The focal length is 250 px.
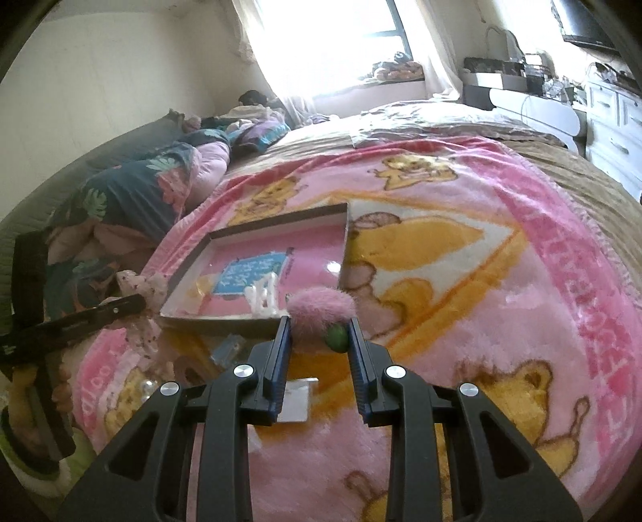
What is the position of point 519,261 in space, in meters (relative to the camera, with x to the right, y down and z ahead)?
(0.254, -0.003, 0.234)

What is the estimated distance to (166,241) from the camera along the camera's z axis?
0.580 meters

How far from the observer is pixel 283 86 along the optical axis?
2183mm

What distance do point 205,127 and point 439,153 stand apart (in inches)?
79.86

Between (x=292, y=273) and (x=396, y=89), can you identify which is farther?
(x=396, y=89)

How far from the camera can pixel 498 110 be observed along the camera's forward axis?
1377mm

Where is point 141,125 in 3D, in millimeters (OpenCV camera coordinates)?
(-1515, -1183, 1450)

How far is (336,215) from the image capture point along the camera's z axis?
15.95 inches

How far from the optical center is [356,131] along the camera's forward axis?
992 millimetres

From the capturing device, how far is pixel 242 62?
2.022m

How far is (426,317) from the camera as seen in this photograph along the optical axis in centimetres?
23.2

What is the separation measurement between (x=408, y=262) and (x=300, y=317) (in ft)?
0.724

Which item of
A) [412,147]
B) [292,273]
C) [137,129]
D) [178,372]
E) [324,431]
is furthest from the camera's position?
[137,129]

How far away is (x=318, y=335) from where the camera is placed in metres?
0.117

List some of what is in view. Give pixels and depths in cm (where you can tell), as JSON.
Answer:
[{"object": "white clip", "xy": [263, 297], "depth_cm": 28.6}, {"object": "green bead", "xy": [337, 339], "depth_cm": 11.6}, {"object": "white card", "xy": [295, 397], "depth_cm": 19.2}, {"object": "box", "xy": [341, 239]}]

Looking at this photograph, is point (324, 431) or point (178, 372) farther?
point (178, 372)

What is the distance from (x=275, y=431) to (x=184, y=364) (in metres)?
0.136

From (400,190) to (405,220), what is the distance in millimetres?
110
